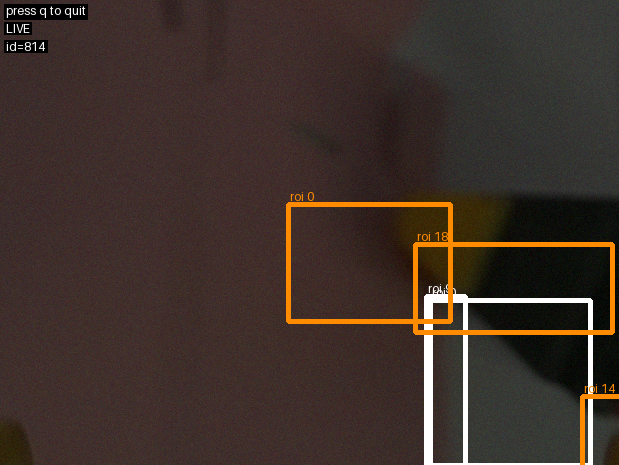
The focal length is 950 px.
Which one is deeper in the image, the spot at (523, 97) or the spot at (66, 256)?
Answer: spot at (523, 97)
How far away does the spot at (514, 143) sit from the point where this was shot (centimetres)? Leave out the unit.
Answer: 47.3
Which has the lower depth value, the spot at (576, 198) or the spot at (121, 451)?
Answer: spot at (121, 451)
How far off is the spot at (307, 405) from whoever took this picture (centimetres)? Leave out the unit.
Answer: 29.7
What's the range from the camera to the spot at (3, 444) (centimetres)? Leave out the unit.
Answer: 8.8
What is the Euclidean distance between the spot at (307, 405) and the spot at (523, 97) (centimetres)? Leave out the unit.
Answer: 25.8
